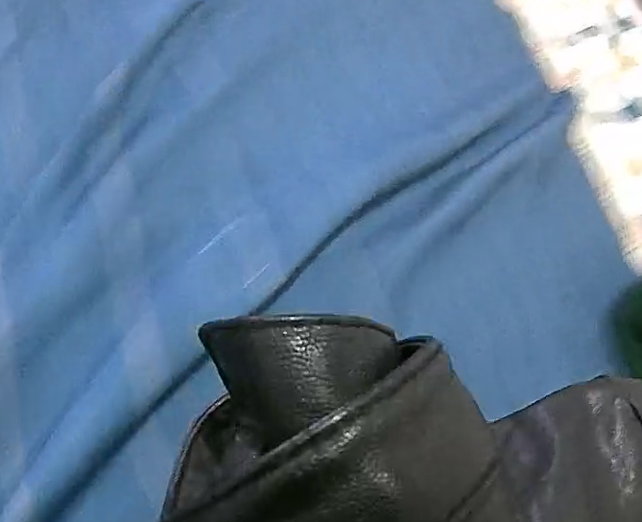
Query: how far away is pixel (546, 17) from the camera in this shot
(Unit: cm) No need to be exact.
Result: Depth: 62 centimeters.
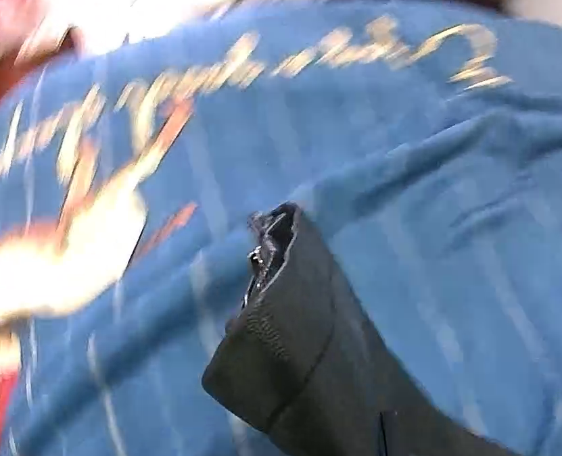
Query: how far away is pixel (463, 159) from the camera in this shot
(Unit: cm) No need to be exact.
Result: Depth: 24 centimeters.
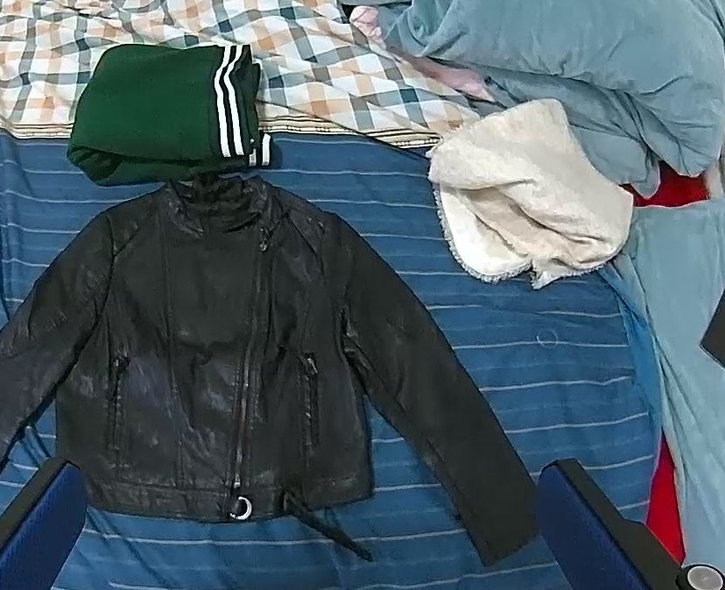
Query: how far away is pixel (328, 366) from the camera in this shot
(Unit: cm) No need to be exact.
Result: Depth: 70 centimeters.
